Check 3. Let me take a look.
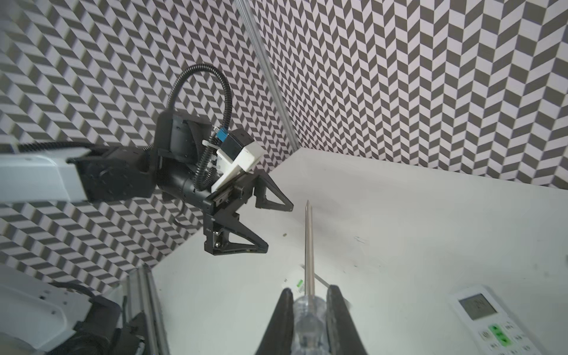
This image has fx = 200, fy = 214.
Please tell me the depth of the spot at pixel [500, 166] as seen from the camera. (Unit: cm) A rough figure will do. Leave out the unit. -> 43
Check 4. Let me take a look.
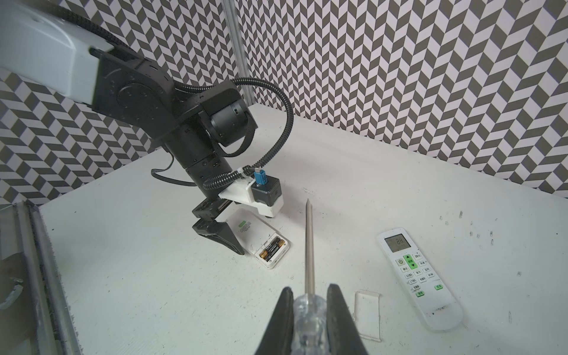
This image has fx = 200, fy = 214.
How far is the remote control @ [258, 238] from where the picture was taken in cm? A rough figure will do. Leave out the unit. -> 37
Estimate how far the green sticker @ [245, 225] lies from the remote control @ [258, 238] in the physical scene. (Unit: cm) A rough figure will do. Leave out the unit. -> 4
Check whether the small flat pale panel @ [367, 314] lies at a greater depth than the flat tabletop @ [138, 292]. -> No.
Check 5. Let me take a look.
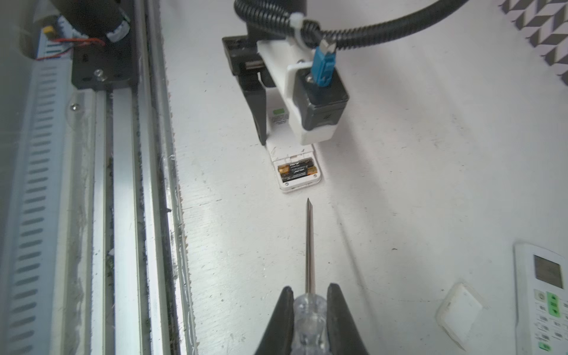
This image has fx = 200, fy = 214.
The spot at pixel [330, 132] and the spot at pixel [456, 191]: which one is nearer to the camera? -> spot at pixel [330, 132]
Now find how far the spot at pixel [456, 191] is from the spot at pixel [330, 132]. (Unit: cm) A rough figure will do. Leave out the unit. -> 23
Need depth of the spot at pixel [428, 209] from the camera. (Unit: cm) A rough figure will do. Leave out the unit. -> 26
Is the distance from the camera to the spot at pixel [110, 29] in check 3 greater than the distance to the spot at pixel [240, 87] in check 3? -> No.
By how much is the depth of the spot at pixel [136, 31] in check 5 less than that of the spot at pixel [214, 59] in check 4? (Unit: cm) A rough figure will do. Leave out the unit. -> 42
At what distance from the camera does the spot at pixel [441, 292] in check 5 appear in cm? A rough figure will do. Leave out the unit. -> 23
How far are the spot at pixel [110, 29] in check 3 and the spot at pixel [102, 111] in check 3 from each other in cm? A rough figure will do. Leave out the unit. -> 19
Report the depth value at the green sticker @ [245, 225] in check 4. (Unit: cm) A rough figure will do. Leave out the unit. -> 40
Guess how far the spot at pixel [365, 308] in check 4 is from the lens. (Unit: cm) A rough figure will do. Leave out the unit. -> 28
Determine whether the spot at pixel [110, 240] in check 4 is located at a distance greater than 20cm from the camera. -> Yes.
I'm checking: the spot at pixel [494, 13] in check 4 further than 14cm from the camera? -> Yes.
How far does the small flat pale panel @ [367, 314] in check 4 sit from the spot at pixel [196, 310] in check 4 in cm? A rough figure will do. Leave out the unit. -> 25
